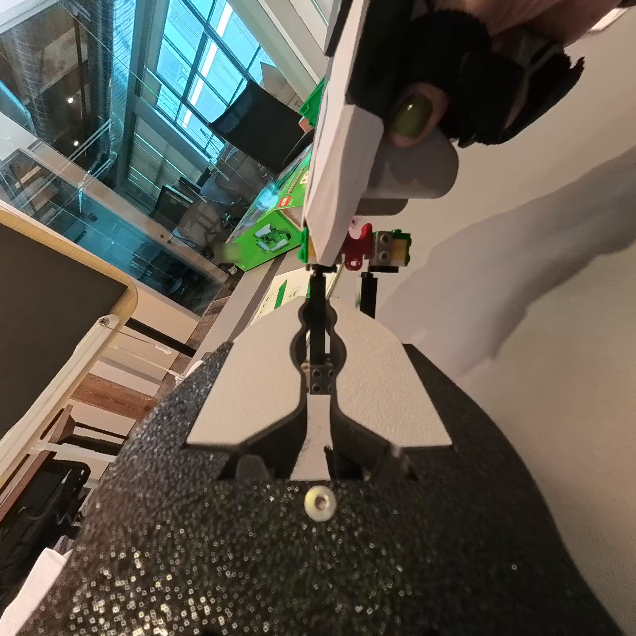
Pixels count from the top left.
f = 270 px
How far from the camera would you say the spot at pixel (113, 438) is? 315.8 cm
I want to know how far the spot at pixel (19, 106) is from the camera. 276.1 cm
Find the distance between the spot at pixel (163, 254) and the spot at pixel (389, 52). 424.2 cm
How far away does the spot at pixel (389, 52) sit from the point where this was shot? 8.2 cm
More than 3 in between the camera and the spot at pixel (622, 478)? yep
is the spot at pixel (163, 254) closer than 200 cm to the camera nope
